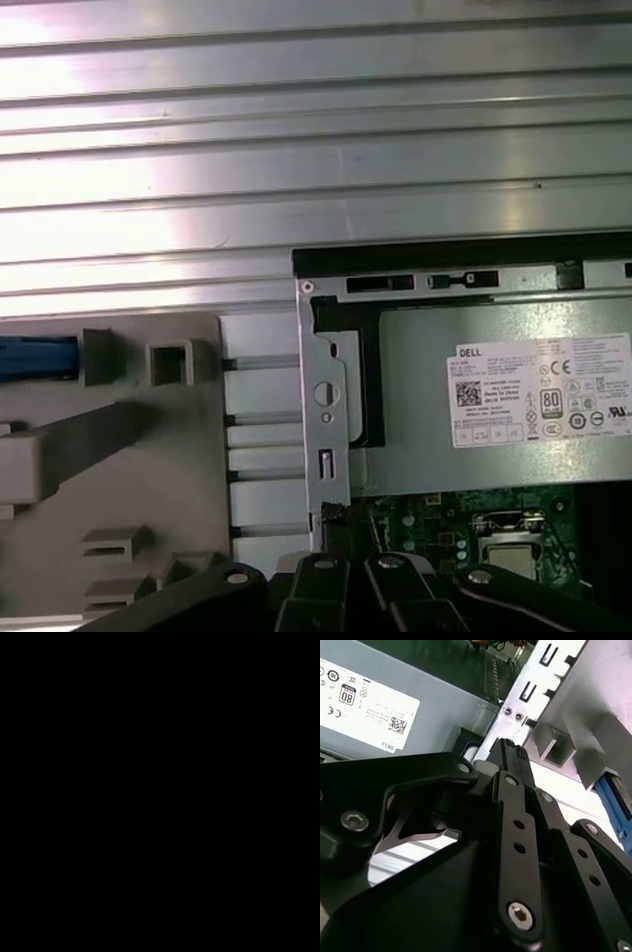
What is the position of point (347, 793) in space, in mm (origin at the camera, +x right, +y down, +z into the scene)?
(-32, -1, 82)

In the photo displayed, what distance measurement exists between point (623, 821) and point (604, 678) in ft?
0.498

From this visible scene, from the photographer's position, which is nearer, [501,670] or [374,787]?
[374,787]

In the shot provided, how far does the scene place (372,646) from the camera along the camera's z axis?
17.9 centimetres

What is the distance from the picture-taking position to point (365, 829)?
7.5 centimetres

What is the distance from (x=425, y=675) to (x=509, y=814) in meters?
0.122

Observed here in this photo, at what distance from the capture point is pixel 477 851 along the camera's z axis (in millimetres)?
88

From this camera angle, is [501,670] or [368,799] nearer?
[368,799]

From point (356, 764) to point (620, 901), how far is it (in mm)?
90

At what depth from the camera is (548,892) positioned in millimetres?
86

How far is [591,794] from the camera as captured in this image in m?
0.424

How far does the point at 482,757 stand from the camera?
0.199m

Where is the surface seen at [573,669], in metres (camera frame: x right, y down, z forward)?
(0.102, -0.132, 0.325)

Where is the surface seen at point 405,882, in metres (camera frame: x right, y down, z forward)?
(-0.015, 0.018, 0.070)

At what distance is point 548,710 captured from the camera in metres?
0.353

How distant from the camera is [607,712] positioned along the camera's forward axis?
0.349 meters

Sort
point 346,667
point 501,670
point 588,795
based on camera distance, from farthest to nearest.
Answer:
point 588,795, point 501,670, point 346,667

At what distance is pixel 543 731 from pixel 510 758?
224mm

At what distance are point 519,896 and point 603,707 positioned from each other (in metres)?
0.330

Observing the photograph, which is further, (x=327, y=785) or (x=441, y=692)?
(x=441, y=692)

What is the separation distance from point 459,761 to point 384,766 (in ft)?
0.101

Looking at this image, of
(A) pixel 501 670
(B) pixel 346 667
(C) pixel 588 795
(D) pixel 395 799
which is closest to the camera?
(D) pixel 395 799

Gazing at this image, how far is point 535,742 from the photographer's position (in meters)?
0.374
